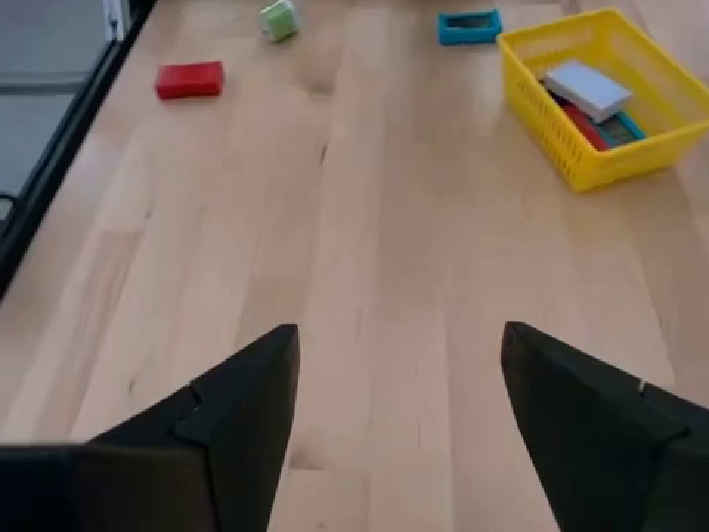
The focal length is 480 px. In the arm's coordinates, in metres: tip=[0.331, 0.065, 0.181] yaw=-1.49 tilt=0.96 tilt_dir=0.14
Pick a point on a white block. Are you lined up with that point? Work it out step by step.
White block: at (585, 86)
Spot straight below the gripper: (409, 492)
Error right in the image ≈ 0.162 m
Error up in the image ≈ 0.301 m
Image right, in the arm's axes = (cos(yaw), sin(yaw)) = (cos(-1.49), sin(-1.49)) = (0.081, -0.997)
Image up, in the arm's axes = (-sin(yaw), cos(yaw)) = (0.997, 0.081)
Move = error right × image right + error up × image up = 0.162 × (0.081, -0.997) + 0.301 × (0.997, 0.081) = (0.313, -0.137) m
Goal = tip + move = (0.331, 0.065) + (0.313, -0.137) = (0.644, -0.072) m
Length of the move = √(0.313² + (-0.137)²) = 0.342 m
Lined up (within 0.02 m)? 0.342 ≥ 0.02, so no
